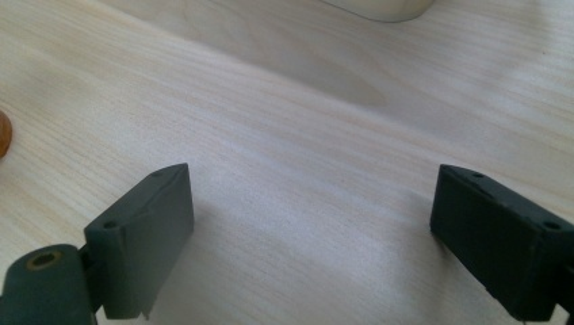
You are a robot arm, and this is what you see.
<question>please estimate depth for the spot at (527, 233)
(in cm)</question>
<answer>6.5 centimeters.</answer>
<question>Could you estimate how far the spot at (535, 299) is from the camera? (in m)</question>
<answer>0.067 meters.</answer>
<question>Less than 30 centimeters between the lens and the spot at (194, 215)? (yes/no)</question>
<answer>Yes.</answer>
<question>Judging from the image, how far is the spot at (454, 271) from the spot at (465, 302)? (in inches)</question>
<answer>0.5 inches.</answer>
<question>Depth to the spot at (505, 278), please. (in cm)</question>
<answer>7.1 centimeters.</answer>
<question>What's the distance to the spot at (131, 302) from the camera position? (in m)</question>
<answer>0.065 meters.</answer>
